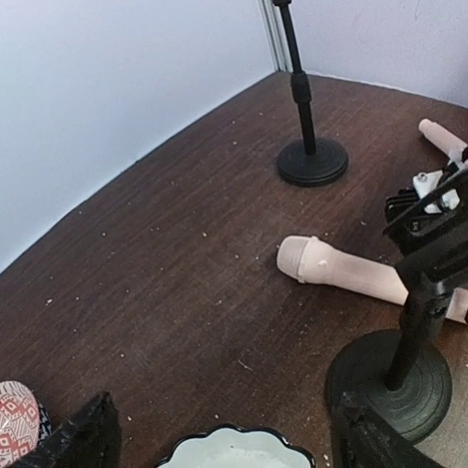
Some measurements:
Which way, right or left, is the correct direction to pan the camera to centre the black stand at pixel (x=309, y=163)?
Right.

To remove the patterned bowl at pixel (x=10, y=423) from the shot by discarding one half, left or right, which half goes?
Left.

The patterned bowl at pixel (x=10, y=423) gets reached by a sideways scan starting at the image centre if the scan goes which way, right or left?
Left.

